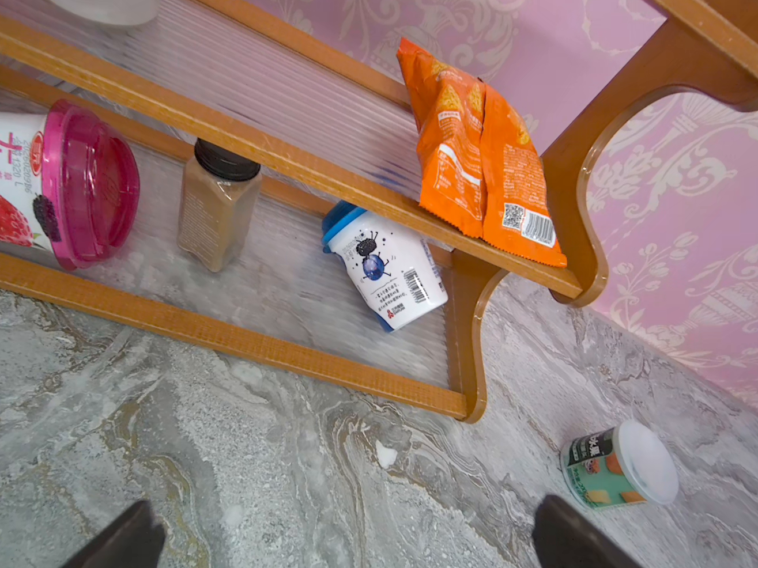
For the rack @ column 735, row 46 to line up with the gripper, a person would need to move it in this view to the left.
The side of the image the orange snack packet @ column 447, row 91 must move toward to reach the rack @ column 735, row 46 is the right.
